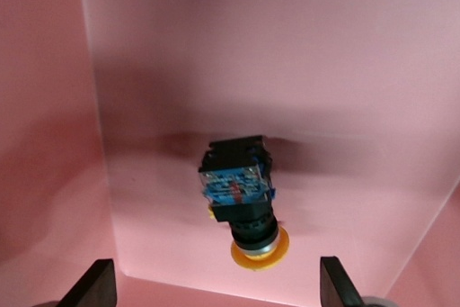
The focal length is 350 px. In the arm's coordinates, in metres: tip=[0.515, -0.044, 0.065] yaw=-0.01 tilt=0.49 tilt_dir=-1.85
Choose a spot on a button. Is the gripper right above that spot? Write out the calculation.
Button: at (241, 200)
Where the gripper would land: (230, 207)
Gap right in the picture ≈ 0.006 m
Gap up in the picture ≈ 0.006 m
Picture right, in the arm's axes = (cos(yaw), sin(yaw)) = (cos(-0.01), sin(-0.01)) = (1.000, -0.010)
Picture up, in the arm's axes = (-sin(yaw), cos(yaw)) = (0.010, 1.000)
Move = gap right × picture right + gap up × picture up = 0.006 × (1.000, -0.010) + 0.006 × (0.010, 1.000) = (0.006, 0.006) m
New position = tip + move = (0.515, -0.044) + (0.006, 0.006) = (0.521, -0.038) m
Distance to move = √(0.006² + 0.006²) = 0.008 m
Lined up (within 0.02 m)? 0.008 < 0.02, so yes
